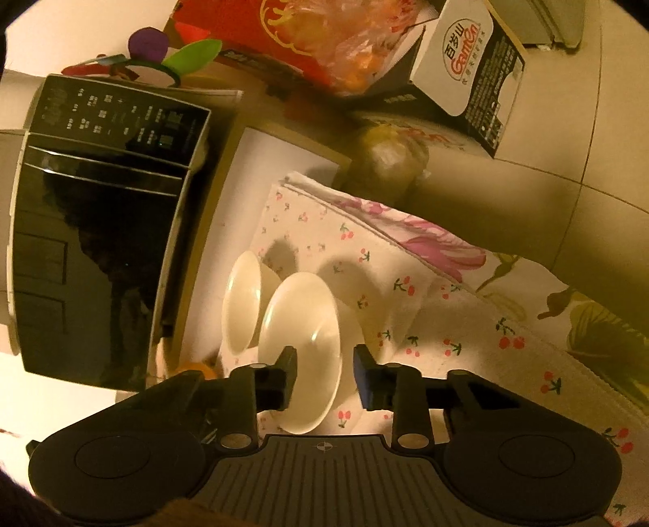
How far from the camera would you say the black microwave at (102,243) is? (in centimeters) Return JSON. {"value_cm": 29.9}
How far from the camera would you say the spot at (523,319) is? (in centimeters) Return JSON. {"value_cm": 12.2}
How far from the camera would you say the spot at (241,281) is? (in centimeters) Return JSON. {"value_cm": 35.5}
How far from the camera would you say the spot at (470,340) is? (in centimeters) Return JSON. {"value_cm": 14.3}
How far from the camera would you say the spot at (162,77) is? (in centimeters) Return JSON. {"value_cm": 31.2}
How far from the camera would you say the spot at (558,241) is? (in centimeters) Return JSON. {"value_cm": 35.1}
